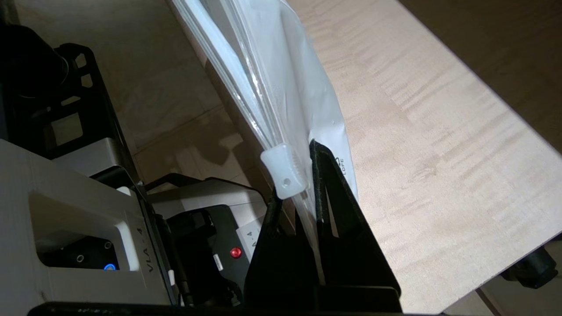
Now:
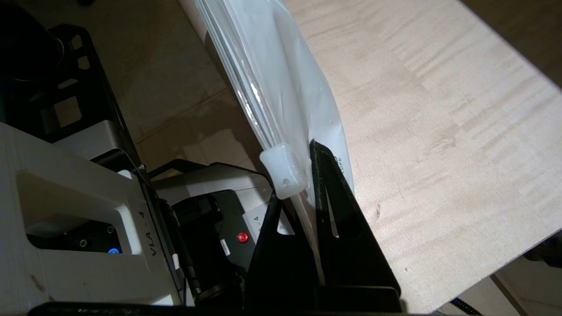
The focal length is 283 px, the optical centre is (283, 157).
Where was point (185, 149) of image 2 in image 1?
[180, 163]
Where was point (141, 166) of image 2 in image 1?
[140, 183]
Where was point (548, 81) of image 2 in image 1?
[518, 117]
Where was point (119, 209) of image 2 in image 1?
[119, 225]
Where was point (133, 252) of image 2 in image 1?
[131, 268]
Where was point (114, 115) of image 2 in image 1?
[115, 132]
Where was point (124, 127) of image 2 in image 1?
[124, 144]
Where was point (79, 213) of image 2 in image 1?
[80, 230]
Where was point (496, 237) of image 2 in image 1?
[472, 260]
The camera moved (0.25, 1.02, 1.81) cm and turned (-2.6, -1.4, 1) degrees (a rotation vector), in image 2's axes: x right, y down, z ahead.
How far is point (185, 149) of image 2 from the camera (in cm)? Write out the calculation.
Same point in image 1: (180, 163)
Lens distortion: small
With the camera's turn undone = (180, 163) rotated by (2.6, 1.4, -1) degrees = (188, 152)
Disparity in x = 188 - 185 = 3 px, too small to triangulate
Estimated depth ≈ 110.5 cm
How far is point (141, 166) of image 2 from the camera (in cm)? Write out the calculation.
Same point in image 1: (140, 183)
Lens distortion: small
With the camera's turn undone = (140, 183) rotated by (2.6, 1.4, -1) degrees = (149, 172)
Disparity in x = 149 - 141 = 8 px, too small to triangulate
Estimated depth ≈ 42.9 cm
